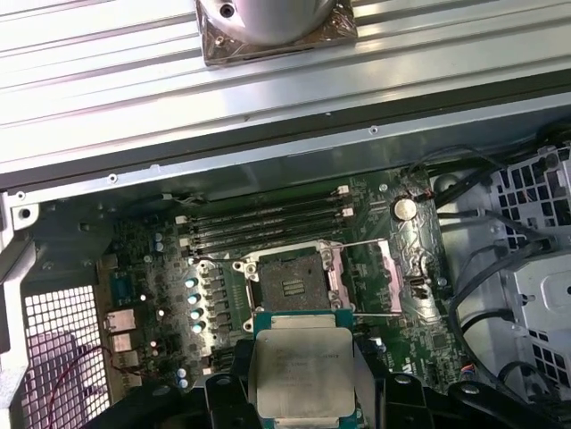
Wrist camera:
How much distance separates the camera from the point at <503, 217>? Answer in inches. 12.7 in.
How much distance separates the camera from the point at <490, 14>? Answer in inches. 14.0 in.
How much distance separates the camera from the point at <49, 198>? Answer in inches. 7.3 in.
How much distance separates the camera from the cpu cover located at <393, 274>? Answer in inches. 11.8 in.
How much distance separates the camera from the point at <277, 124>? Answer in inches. 7.2 in.
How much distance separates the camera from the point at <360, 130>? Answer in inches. 7.2 in.
